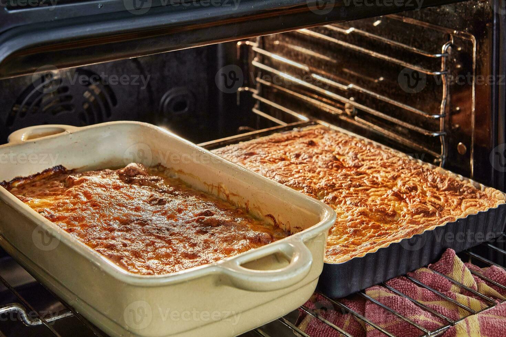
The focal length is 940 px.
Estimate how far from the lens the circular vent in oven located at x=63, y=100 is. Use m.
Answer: I'd say 1.295 m.
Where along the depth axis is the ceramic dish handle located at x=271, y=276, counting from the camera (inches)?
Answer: 34.0 in, roughly.
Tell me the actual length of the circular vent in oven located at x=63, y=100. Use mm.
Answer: I'd put the circular vent in oven located at x=63, y=100 at 144 mm.
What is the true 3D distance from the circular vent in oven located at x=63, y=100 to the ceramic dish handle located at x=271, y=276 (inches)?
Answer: Around 21.6 in.
